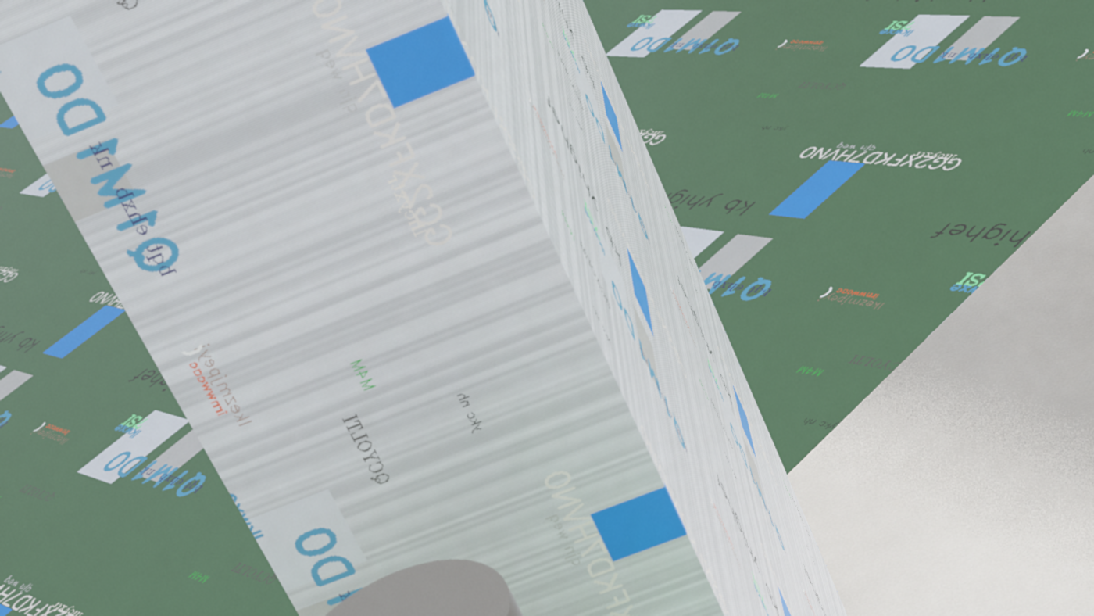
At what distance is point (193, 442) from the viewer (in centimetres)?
219.5

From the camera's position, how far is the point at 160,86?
29.2cm

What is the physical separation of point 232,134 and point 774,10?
2.271 meters

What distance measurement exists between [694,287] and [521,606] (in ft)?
0.557

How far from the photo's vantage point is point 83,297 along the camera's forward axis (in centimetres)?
262.3

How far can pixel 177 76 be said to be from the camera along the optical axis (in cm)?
29.2

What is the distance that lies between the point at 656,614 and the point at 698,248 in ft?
5.877

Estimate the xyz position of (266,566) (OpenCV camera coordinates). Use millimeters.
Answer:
(-237, 219, 1940)

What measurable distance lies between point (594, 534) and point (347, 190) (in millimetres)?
64

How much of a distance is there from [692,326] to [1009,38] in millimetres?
1846

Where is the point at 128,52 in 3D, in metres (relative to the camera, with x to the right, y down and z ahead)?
(-0.053, -0.032, 0.290)

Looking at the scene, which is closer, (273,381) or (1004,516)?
(273,381)

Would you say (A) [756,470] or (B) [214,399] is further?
(A) [756,470]

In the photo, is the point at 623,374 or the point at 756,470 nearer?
the point at 623,374

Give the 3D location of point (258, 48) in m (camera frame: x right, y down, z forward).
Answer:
(-0.037, -0.033, 0.290)

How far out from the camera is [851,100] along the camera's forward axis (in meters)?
2.255

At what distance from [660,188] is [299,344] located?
0.203m

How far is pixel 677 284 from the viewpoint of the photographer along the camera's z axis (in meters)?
0.454

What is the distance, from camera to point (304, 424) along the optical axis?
1.037 ft

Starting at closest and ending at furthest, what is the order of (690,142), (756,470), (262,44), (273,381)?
(262,44) < (273,381) < (756,470) < (690,142)

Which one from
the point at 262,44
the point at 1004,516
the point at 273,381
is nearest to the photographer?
the point at 262,44

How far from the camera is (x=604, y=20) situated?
270.8 cm

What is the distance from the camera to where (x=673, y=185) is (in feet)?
7.388
